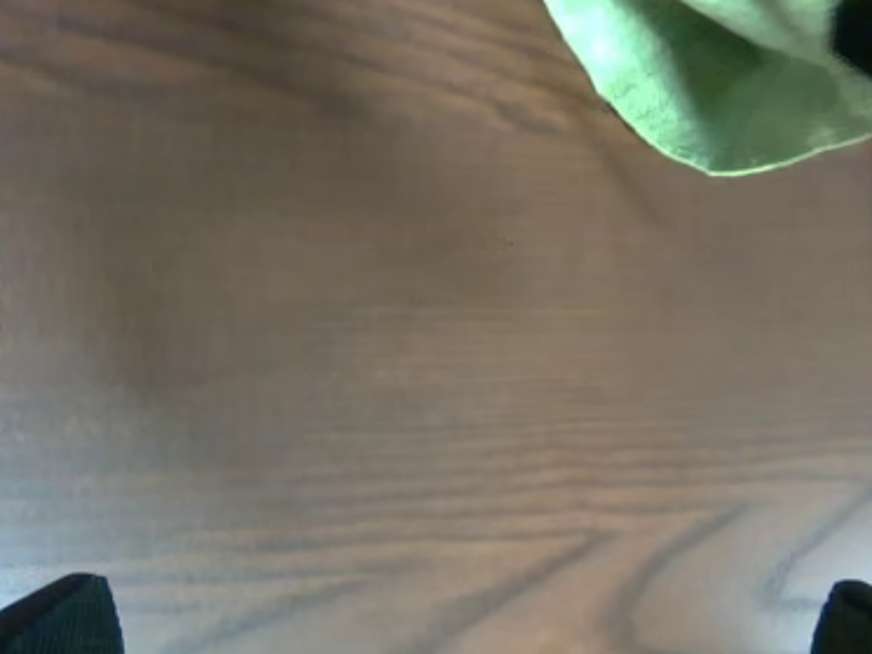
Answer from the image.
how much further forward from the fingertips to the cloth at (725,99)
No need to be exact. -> 29 cm
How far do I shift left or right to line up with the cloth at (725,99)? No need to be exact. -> 12 cm right
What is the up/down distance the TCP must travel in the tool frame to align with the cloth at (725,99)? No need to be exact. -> 2 cm up
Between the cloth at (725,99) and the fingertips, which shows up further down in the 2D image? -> the fingertips
